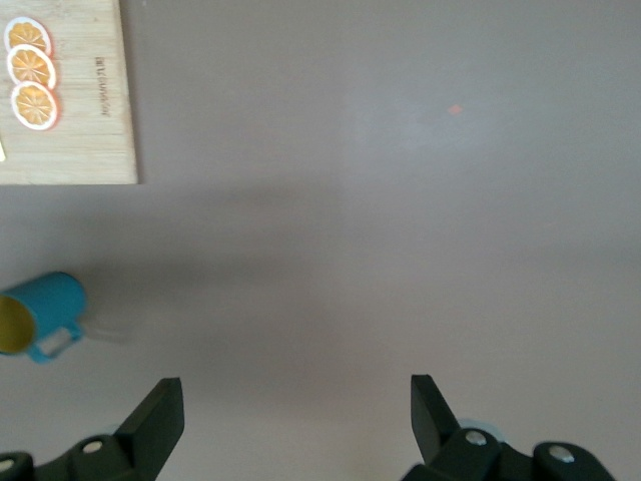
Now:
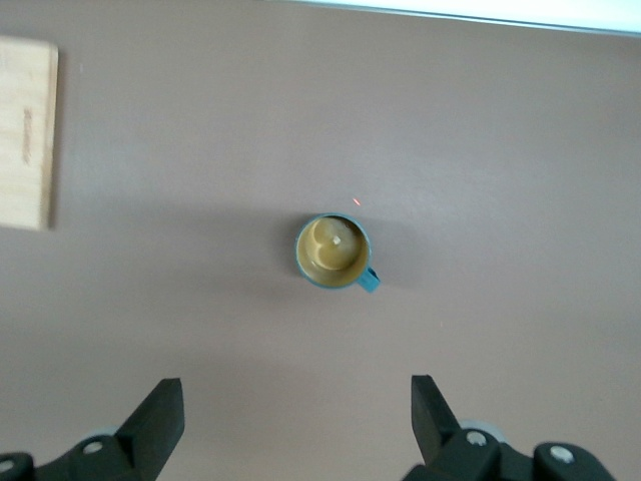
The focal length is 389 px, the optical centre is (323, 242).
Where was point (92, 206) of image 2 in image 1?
[179, 152]
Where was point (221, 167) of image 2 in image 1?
[309, 90]
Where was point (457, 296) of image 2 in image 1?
[564, 192]
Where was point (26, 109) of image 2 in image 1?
[97, 56]
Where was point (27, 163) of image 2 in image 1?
[107, 115]
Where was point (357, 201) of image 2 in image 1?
[455, 107]
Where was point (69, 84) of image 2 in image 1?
[134, 22]
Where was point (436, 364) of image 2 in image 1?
[546, 263]
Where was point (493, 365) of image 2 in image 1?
[604, 256]
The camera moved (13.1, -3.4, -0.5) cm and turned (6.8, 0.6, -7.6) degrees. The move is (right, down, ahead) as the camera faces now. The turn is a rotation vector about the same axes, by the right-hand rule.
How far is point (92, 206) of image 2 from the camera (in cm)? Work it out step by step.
Same point in image 1: (179, 152)
Lens distortion: small
With the camera's turn undone = (179, 152) rotated by (-6.8, -0.6, 7.6) degrees = (188, 181)
Disparity in x = 188 - 92 = 96 px
Pixels from centre = 188 - 323 = -135 px
Depth = (focal length × move right - pixels from centre × move ahead) / disparity = (389 × 13.1 - (-135) × (-0.5)) / 96 = (5095.9 - 67.5) / 96 = 5028.4 / 96 = 52.4 cm
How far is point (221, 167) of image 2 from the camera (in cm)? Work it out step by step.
Same point in image 1: (309, 90)
Lens distortion: small
With the camera's turn undone = (309, 90) rotated by (-6.8, -0.6, 7.6) degrees = (322, 140)
Disparity in x = 322 - 221 = 101 px
Pixels from centre = 322 - 323 = -1 px
Depth = (focal length × move right - pixels from centre × move ahead) / disparity = (389 × 13.1 - (-1) × (-0.5)) / 101 = (5095.9 - 0.5) / 101 = 5095.4 / 101 = 50.4 cm
